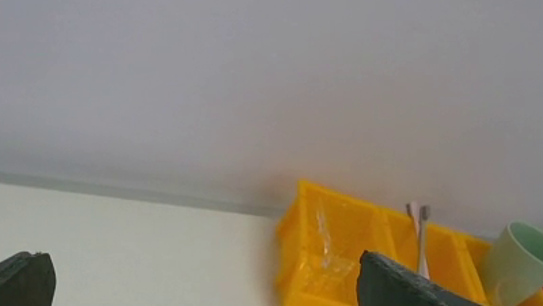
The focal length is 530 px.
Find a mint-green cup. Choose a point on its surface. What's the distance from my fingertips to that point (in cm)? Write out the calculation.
Where the fingertips would meet: pixel (200, 264), depth ≈ 14.9 cm
Mint-green cup: pixel (523, 261), depth ≈ 65.8 cm
Forward = object depth - fingertip depth = 65.8 - 14.9 = 50.9 cm
Right of the fingertips ≈ 40.3 cm
Down from the fingertips ≈ 5.9 cm
Straight-line distance = sqrt(forward^2 + right^2 + down^2) = sqrt(50.9^2 + 40.3^2 + 5.9^2) = 65.2 cm
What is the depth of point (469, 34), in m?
0.620
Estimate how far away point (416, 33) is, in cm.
60.8
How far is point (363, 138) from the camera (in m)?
0.713
